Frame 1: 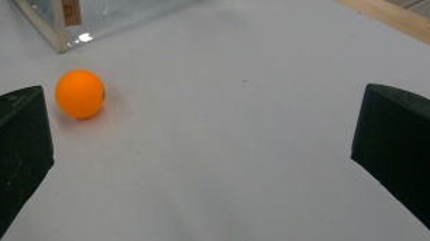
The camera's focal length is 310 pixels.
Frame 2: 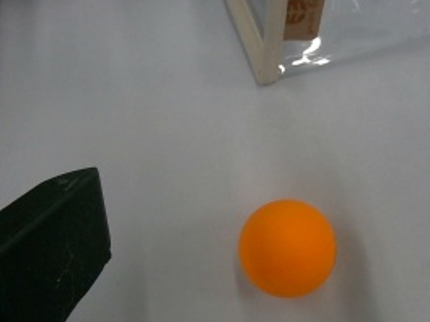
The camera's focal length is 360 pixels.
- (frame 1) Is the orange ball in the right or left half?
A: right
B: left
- B
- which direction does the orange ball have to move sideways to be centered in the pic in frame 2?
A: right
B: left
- B
